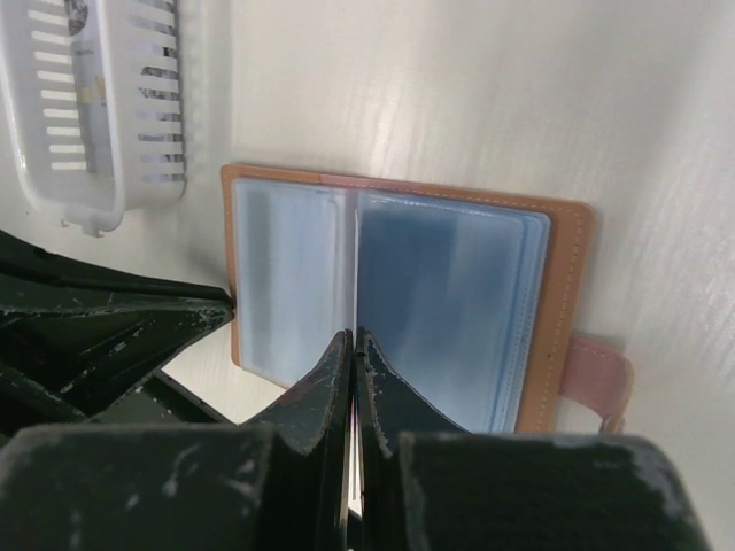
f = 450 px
From the camera's viewpoint, is point (x=453, y=325) closer in than point (x=562, y=136)?
no
Tell me how far into the scene point (x=654, y=338) sits, measured from the camera.
0.130 m
Is the separation between point (x=302, y=232) and the camera under 0.13 m?
no
i need the depth for point (x=611, y=78)
0.123 m
Does point (x=481, y=38) fall at a range of less than 0.065 m from the camera?
no
Let me know the depth of point (x=257, y=24).
0.187 m
What is the direct line distance between point (x=654, y=338) and point (x=302, y=232)?
0.130 m
